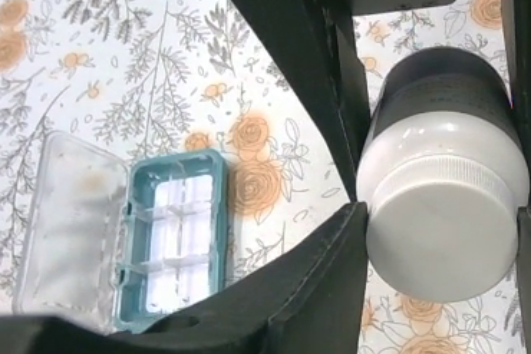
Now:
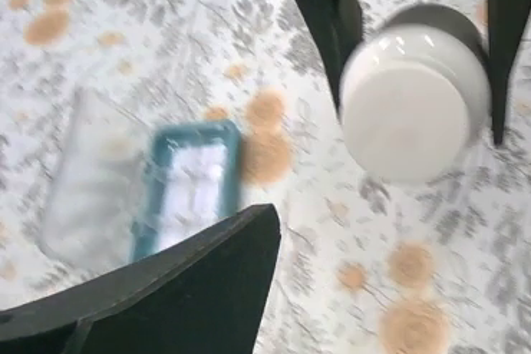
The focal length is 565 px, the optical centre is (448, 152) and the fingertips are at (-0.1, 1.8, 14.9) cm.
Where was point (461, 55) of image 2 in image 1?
[496, 140]
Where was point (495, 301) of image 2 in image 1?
[514, 332]
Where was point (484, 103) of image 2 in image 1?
[525, 190]
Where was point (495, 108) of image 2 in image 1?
out of view
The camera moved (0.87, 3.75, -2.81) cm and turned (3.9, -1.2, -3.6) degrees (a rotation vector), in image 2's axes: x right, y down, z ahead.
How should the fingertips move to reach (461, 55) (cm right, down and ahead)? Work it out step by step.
In image 1: (496, 140)
Lens distortion: small
Corrected for the turn = (496, 140) rotated by (-3.9, 1.2, 3.6) degrees = (507, 182)
Shift in y = 182 - 55 = 127 px
Pixels from centre = 182 - 152 = 30 px
Depth = (focal length * move down - pixels from centre * move ahead) / shift = (565 * 3.75 - 30 * (-2.81)) / 127 = (2118.75 - (-84.3)) / 127 = 2203.05 / 127 = 17.3 cm
Right of the camera = (x - centre x) * depth / focal length = (461 - 448) * 17.3 / 565 = 0.4 cm
Down from the camera = (y - centre y) * depth / focal length = (55 - 152) * 17.3 / 565 = -3.0 cm
Offset = (right, down, depth) - fingertips = (0.4, -3.0, 17.3) - (-0.1, 1.8, 14.9) = (0.5, -4.8, 2.4) cm
Is that point where the fingertips would close? no
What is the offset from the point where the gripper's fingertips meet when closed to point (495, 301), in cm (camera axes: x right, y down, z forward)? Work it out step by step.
In image 1: (514, 332)
Lens distortion: small
Corrected for the turn = (514, 332) rotated by (-3.9, 1.2, 3.6) degrees = (515, 380)
Shift in y = 380 - 301 = 79 px
Pixels from centre = 380 - 152 = 228 px
Depth = (focal length * move down - pixels from centre * move ahead) / shift = (565 * 3.75 - 228 * (-2.81)) / 79 = (2118.75 - (-640.68)) / 79 = 2759.43 / 79 = 34.9 cm
Right of the camera = (x - centre x) * depth / focal length = (495 - 448) * 34.9 / 565 = 2.9 cm
Down from the camera = (y - centre y) * depth / focal length = (301 - 152) * 34.9 / 565 = 9.2 cm
Offset = (right, down, depth) - fingertips = (2.9, 9.2, 34.9) - (-0.1, 1.8, 14.9) = (3.0, 7.4, 20.0) cm
Is that point where the fingertips would close? no
